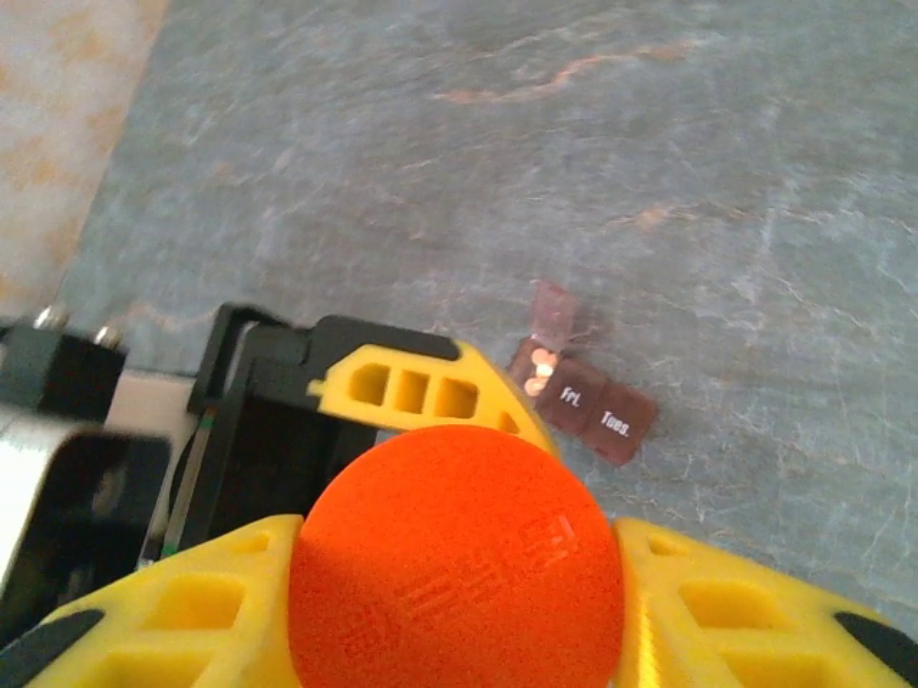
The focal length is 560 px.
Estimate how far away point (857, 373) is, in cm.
27.2
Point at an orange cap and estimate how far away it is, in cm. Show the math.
Pixel: (453, 562)
Edge pixels: (293, 556), (618, 556)
Size in the image = 618 - 293 = 325 px
Physical size ≈ 4.4 cm
Depth = focal length × physical size / size in the image = 560 × 4.4 / 325 = 7.6 cm
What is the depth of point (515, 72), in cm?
37.5
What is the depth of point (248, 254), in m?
0.471
